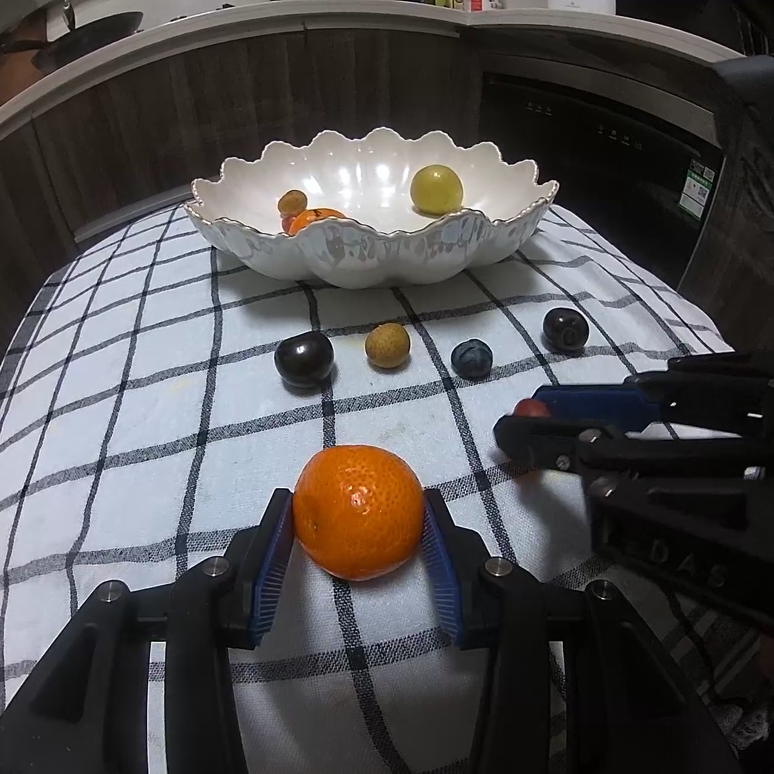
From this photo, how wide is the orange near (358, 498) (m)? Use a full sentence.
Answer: From the image, the width of the orange near (358, 498) is estimated at 0.040 m.
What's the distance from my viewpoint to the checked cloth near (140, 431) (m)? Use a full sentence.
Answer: The depth at the checked cloth near (140, 431) is 0.168 m.
